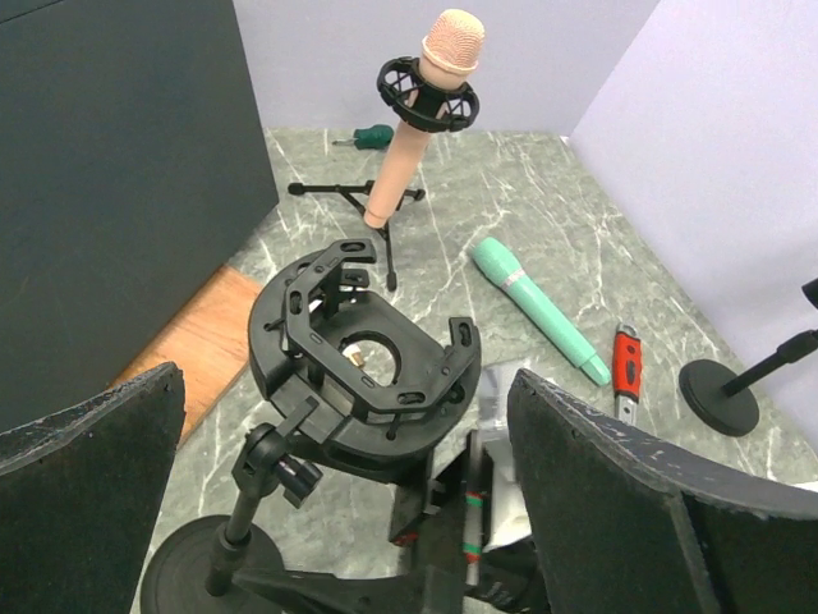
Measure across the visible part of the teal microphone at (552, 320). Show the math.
Real span ≈ 23.1 cm
Opposite edges: (480, 245), (610, 379)
Span in pixels = √((610 - 480)² + (379 - 245)²) = 187 px
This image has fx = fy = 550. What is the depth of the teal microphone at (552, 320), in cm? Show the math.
Depth = focal length · real span / span in pixels = 550 · 23.1 / 187 = 67.9 cm
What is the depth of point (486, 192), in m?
0.861
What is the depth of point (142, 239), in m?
0.475
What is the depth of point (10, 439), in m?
0.092
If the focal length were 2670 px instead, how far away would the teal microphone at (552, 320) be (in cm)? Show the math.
Depth = focal length · real span / span in pixels = 2670 · 23.1 / 187 = 329.8 cm
